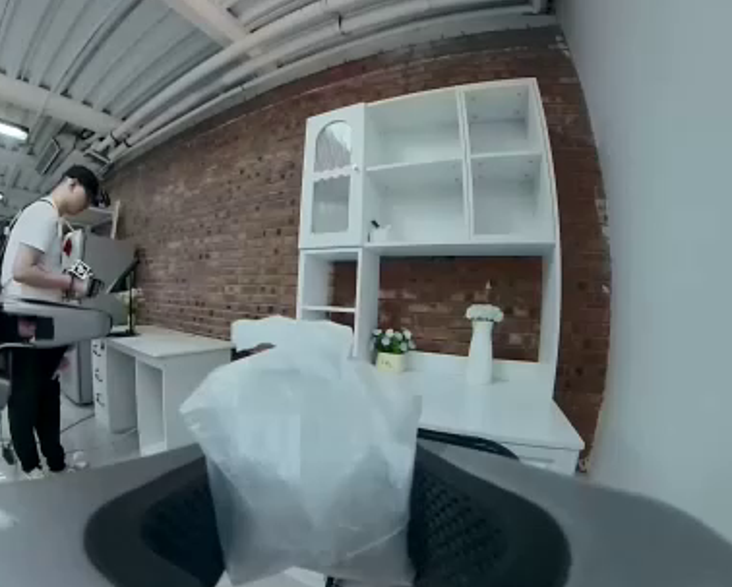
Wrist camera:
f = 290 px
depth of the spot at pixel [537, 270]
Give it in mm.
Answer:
1180 millimeters
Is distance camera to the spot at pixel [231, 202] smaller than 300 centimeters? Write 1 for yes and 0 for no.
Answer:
1
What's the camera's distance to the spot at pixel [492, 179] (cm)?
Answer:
112.3 centimeters
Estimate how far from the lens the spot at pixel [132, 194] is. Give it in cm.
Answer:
240.1 centimeters
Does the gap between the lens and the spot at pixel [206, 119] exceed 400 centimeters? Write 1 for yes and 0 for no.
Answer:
0
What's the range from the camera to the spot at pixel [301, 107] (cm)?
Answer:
164.9 centimeters
